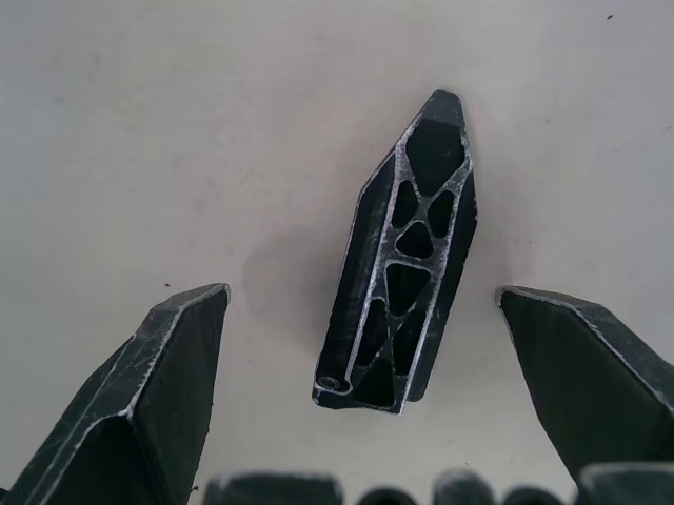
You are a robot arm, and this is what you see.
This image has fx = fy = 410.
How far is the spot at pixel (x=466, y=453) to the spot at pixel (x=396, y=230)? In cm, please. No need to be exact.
Around 6 cm, point to point.
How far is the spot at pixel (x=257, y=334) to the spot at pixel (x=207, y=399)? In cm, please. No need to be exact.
Around 3 cm, point to point.
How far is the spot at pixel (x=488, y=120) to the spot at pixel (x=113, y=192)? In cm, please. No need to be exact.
Around 10 cm, point to point.
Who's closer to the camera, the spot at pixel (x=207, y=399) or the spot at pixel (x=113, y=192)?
The nearer one is the spot at pixel (x=207, y=399).
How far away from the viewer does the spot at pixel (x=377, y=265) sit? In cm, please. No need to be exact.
Looks like 9 cm.
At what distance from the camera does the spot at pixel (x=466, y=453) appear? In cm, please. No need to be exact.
The spot at pixel (x=466, y=453) sits about 10 cm away.
